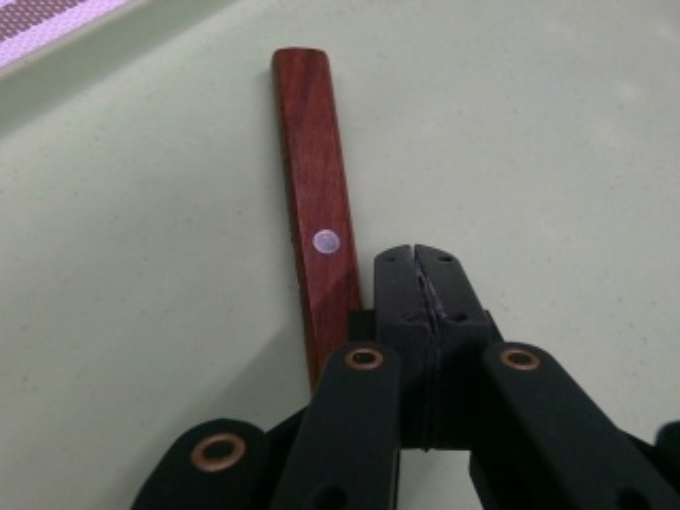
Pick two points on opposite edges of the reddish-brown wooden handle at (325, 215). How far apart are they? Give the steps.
Actual span ≈ 1.5 cm
Edge pixels: (292, 220), (349, 213)
Span in pixels = √((349 − 292)² + (220 − 213)²) = 57 px
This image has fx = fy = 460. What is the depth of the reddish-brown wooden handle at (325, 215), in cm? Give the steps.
Depth = focal length × actual span / span in pixels = 460 × 1.5 / 57 = 12.1 cm
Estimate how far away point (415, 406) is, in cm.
7.7
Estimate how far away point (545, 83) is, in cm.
16.0
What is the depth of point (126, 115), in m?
0.122
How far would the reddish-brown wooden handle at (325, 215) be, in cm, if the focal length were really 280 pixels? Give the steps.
Depth = focal length × actual span / span in pixels = 280 × 1.5 / 57 = 7.4 cm
